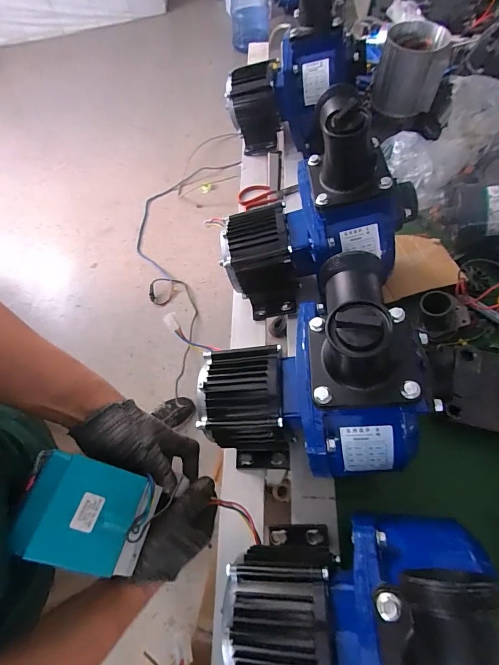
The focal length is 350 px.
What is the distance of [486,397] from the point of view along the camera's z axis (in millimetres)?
487

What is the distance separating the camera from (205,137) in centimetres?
192.2

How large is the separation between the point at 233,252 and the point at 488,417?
436 millimetres

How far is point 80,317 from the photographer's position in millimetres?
1469

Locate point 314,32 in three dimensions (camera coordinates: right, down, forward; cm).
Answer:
(11.9, -54.8, 63.4)

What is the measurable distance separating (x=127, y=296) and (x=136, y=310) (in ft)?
0.290

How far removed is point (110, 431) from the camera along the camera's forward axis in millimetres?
365

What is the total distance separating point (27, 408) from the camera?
0.357 m

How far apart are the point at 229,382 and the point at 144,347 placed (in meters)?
1.048

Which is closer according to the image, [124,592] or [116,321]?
[124,592]

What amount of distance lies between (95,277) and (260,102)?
112.5 centimetres

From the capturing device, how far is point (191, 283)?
1.581 m

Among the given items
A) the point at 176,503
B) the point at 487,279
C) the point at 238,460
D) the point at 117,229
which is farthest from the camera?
the point at 117,229

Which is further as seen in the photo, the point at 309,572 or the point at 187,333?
the point at 187,333

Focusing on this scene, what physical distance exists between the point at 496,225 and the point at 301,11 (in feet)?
1.651

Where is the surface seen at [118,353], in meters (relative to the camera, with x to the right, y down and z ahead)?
(-0.524, 0.086, 1.393)

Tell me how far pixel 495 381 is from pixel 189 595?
106.6cm

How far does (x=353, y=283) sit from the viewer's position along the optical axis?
308mm

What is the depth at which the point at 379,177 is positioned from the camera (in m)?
0.435

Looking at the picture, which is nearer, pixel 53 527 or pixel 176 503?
pixel 53 527

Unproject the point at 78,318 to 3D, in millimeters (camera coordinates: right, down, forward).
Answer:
(-722, -61, 1470)

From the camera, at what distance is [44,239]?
5.454ft

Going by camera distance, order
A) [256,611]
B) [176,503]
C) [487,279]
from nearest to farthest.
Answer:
[256,611] < [176,503] < [487,279]
